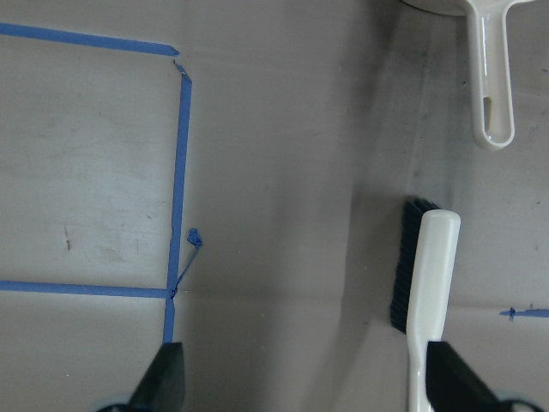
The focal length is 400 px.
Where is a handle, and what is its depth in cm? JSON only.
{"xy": [439, 231], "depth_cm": 37.5}
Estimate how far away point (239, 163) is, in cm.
39.8
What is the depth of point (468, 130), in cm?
42.2
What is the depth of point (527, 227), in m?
0.45
